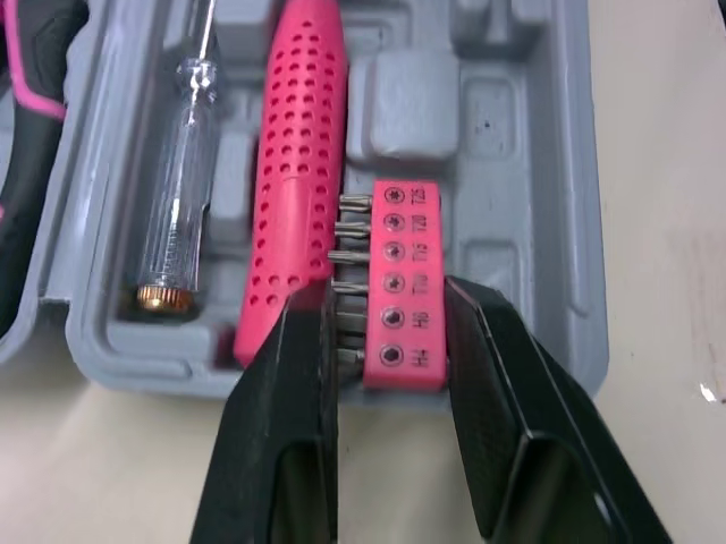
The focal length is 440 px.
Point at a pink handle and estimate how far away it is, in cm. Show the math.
Position in the image: (303, 110)
Edges: (256, 179), (339, 189)
Size in pixels = sqrt((339 - 256)^2 + (189 - 179)^2) = 84 px
Physical size: about 2.1 cm
Distance = focal length * physical size / size in pixels = 440 * 2.1 / 84 = 11.0 cm
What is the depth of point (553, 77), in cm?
11.0
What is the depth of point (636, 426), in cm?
10.8
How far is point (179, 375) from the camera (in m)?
0.098
